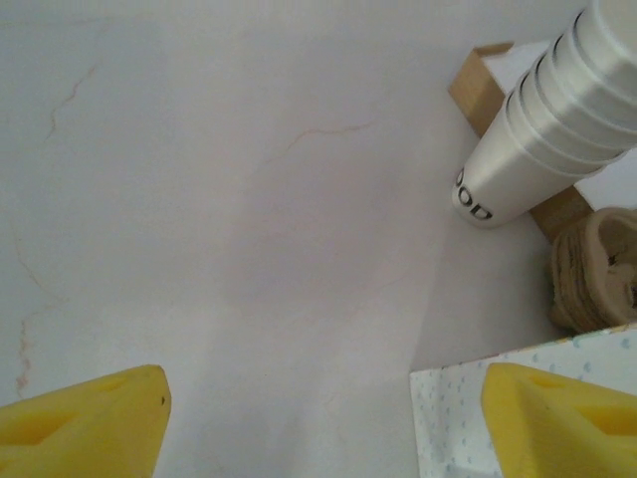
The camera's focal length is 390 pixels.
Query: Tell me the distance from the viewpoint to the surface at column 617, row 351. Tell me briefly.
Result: Around 0.13 m.
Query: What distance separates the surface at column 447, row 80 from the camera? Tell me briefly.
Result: About 0.45 m.
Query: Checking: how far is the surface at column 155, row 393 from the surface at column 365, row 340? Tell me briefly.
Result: Around 0.23 m, point to point.
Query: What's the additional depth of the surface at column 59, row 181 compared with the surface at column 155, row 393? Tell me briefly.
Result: Close to 0.23 m.
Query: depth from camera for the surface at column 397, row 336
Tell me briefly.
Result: Close to 0.31 m.
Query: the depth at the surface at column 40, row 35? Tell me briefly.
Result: Around 0.37 m.
